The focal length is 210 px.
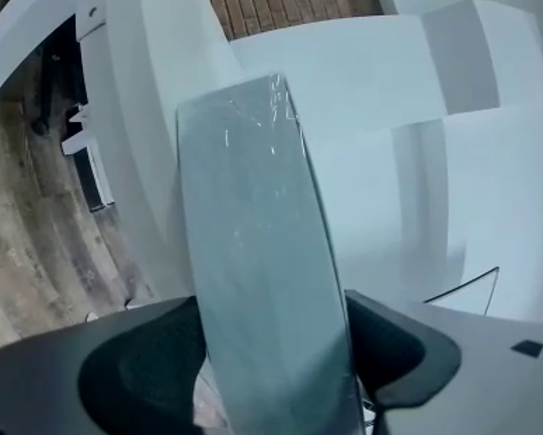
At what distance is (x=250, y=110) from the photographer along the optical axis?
3.53 inches

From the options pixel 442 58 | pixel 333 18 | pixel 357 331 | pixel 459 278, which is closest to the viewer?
pixel 357 331

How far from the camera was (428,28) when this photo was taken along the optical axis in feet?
1.61

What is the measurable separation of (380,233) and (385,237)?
3.5 cm

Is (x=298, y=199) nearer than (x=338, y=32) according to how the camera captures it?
Yes

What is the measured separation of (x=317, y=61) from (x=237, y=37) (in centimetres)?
40.2

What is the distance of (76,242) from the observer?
2.324 feet

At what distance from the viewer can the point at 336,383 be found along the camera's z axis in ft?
0.23

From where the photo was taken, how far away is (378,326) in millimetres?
62

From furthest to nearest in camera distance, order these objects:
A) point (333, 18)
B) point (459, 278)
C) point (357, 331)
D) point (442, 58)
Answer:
point (459, 278) > point (333, 18) > point (442, 58) > point (357, 331)

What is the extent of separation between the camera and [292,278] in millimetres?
78

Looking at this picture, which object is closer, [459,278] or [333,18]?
[333,18]

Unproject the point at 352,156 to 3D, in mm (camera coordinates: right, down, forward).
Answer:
(347, -255, 839)

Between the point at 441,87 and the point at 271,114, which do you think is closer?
the point at 271,114

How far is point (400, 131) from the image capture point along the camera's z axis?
795 millimetres

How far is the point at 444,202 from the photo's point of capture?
2.522 ft

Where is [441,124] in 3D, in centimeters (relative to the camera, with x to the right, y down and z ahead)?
(66.9, -35.0, 64.8)

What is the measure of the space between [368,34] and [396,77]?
181 mm

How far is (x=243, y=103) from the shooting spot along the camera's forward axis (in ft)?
0.30

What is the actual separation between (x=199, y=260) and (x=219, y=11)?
3.557 feet

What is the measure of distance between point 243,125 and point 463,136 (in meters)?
1.01

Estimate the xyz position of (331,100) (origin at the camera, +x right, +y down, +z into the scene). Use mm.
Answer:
(199, -379, 612)

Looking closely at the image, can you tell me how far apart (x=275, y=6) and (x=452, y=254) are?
1.38m
